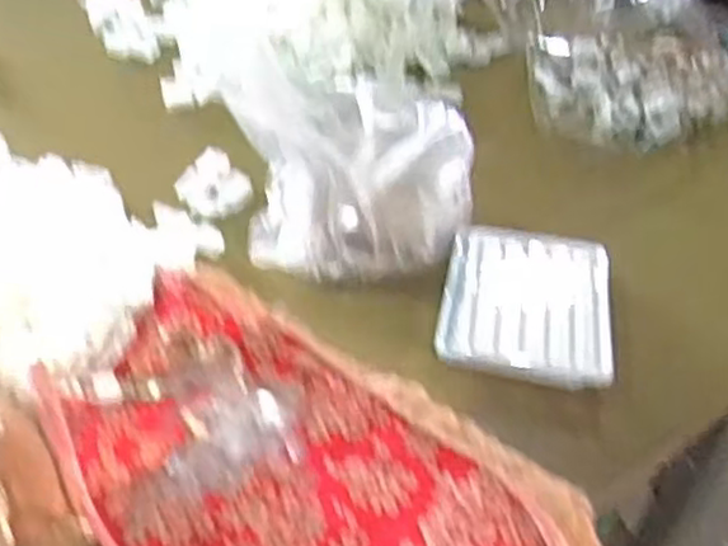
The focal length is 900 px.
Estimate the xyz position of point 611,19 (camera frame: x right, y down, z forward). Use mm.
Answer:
(251, -257, 927)

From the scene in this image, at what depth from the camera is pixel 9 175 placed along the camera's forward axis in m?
0.672

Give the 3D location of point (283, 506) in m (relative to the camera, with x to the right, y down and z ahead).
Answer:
(-0.043, 0.126, 0.484)

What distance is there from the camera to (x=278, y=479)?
0.495m

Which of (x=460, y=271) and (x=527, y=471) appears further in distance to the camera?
(x=460, y=271)

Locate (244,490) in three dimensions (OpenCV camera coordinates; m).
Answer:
(-0.065, 0.119, 0.488)

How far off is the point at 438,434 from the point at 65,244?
28.2cm

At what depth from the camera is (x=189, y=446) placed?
500 millimetres

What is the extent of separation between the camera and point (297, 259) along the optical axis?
63.1 centimetres

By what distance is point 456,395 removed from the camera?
1.839 feet

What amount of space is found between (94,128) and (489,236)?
0.362m

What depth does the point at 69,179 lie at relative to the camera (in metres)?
0.678

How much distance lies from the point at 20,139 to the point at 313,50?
28.0cm

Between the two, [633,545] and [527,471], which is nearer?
[527,471]

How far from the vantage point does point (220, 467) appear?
1.626 feet

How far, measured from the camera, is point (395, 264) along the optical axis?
0.624 metres

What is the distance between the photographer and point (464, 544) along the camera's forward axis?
18.71 inches

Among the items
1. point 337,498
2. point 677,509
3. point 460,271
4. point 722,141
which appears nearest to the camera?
point 337,498

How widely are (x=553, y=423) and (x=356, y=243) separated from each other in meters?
0.179

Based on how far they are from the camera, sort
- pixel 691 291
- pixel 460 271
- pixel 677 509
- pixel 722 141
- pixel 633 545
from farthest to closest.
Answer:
1. pixel 633 545
2. pixel 677 509
3. pixel 722 141
4. pixel 691 291
5. pixel 460 271

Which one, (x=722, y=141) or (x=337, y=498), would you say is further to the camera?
(x=722, y=141)

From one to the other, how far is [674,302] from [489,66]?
1.055 ft

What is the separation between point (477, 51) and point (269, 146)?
1.236ft
